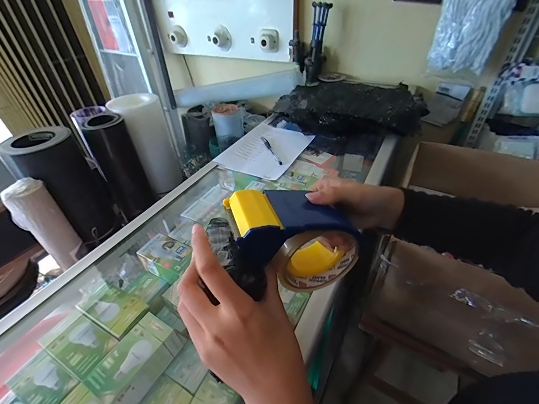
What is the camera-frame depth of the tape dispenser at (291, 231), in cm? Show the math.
Opposite edges: (232, 193), (347, 273)
Physical span parallel to the image plane ≈ 13.9 cm
Span in the image = √((347 − 232)² + (273 − 193)²) = 140 px
Focal length ≈ 270 px
Distance from the camera = focal length × physical span / span in the image = 270 × 13.9 / 140 = 26.8 cm
